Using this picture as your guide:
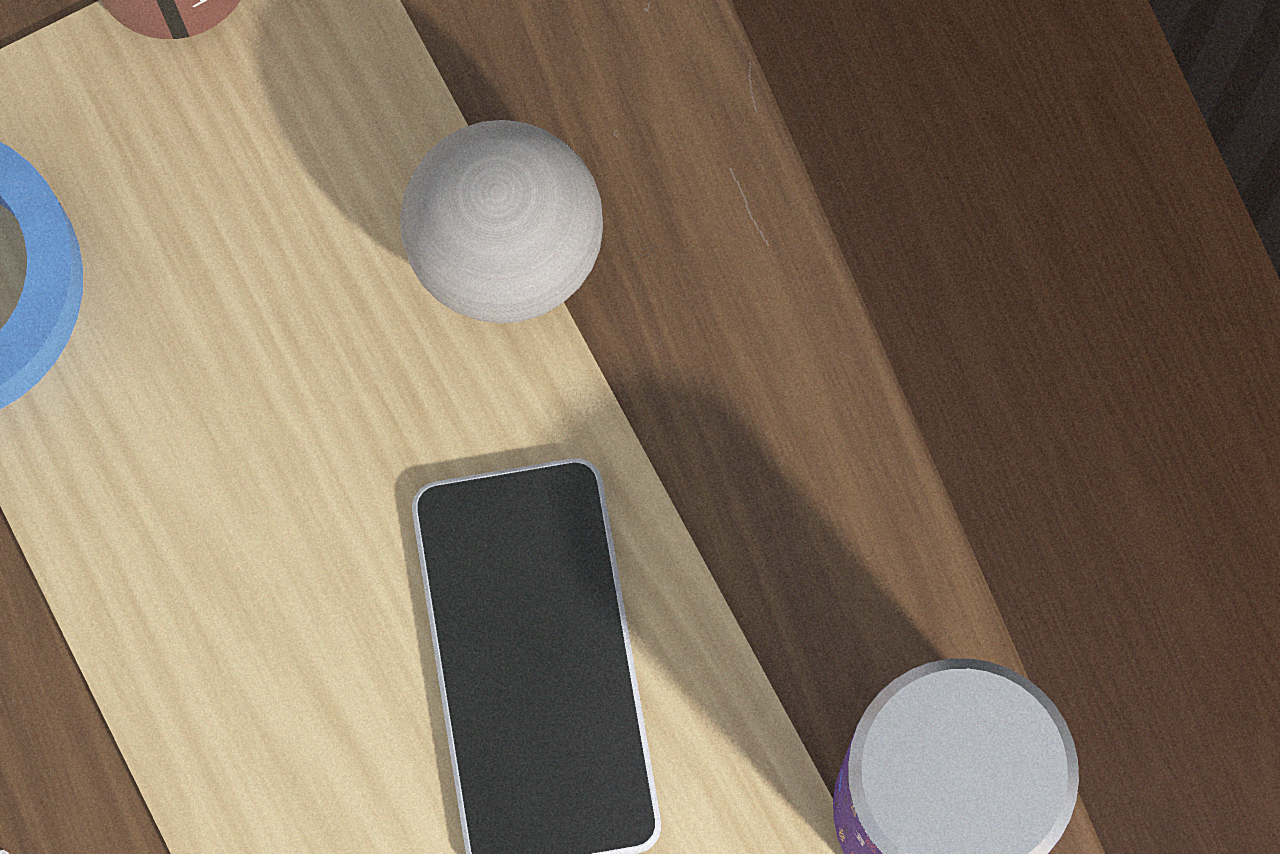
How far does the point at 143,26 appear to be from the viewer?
1.177 meters

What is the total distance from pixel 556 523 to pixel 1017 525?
77.3cm

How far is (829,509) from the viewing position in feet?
3.778

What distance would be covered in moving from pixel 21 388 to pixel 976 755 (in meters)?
0.379

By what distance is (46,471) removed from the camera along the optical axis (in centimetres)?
115.5

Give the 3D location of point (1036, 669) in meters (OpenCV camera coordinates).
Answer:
(0.231, 0.141, 1.851)

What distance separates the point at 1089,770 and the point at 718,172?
754 millimetres

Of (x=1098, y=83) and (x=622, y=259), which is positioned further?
(x=1098, y=83)

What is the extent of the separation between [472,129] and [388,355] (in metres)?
0.095

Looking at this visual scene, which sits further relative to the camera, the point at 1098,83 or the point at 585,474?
the point at 1098,83

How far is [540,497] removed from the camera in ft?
3.749

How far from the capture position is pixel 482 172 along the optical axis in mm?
1105

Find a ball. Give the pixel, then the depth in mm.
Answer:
(501, 221), 1101 mm

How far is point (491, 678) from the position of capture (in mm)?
1128

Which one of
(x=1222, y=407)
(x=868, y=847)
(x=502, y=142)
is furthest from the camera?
(x=1222, y=407)

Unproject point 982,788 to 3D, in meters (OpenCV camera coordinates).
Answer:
(0.109, 0.115, 1.015)

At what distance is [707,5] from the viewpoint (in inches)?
47.12

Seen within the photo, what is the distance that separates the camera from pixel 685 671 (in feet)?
3.727
